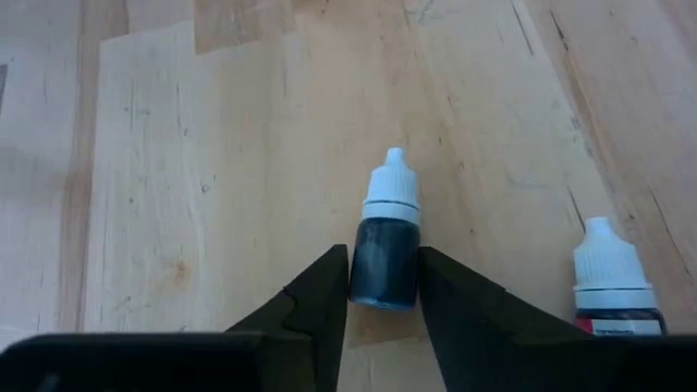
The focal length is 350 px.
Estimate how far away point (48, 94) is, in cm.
14.7
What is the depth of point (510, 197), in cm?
11.3
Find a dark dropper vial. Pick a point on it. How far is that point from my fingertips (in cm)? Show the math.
Where the fingertips would meet: pixel (384, 260), depth ≈ 11.0 cm
Dark dropper vial: pixel (388, 237), depth ≈ 9.7 cm
Ahead = object depth - fingertip depth = 9.7 - 11.0 = -1.3 cm
Right of the fingertips ≈ 0.0 cm
Down from the fingertips ≈ -0.8 cm
Straight-line distance = √(ahead² + right² + down²) = √((-1.3)² + 0.0² + (-0.8)²) = 1.5 cm
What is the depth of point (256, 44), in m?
0.142
